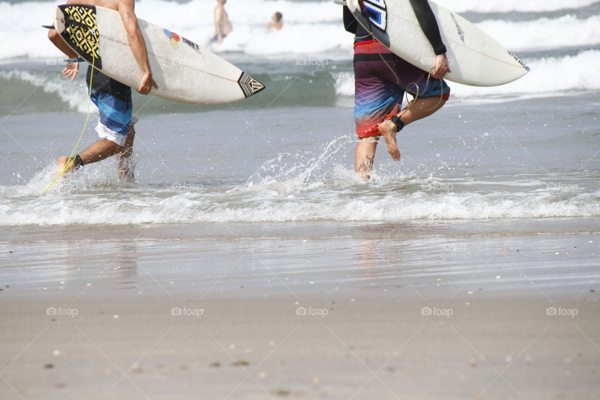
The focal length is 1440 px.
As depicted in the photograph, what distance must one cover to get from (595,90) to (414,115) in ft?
51.3

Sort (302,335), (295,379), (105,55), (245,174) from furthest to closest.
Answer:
1. (245,174)
2. (105,55)
3. (302,335)
4. (295,379)

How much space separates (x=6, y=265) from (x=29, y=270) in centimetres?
40

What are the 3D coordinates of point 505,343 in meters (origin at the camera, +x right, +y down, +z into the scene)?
(0.62, 0.43, 4.32)

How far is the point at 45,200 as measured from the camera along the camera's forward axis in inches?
440

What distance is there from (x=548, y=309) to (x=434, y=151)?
31.6 feet

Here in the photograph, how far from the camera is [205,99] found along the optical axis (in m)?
12.6

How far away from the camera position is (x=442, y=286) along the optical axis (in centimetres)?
577

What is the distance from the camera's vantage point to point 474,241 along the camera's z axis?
7.77m

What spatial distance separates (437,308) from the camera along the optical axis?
5.11m

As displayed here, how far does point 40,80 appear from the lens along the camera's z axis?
3120cm

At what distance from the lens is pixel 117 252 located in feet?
26.3

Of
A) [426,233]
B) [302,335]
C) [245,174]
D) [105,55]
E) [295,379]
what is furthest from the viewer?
[245,174]

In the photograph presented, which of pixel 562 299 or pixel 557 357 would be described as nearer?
pixel 557 357

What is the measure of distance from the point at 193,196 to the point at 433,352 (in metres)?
7.05

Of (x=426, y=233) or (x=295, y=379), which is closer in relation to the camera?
(x=295, y=379)

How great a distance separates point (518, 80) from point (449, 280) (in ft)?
69.4

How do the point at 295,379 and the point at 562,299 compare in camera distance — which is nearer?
the point at 295,379

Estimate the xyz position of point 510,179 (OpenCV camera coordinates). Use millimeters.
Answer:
(1669, -161, 11391)

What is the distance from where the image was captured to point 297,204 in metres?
10.0

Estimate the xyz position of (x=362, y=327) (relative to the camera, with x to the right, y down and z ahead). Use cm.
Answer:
(21, 42, 474)

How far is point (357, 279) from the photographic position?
6.14 metres

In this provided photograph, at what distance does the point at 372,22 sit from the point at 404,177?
5.94 ft
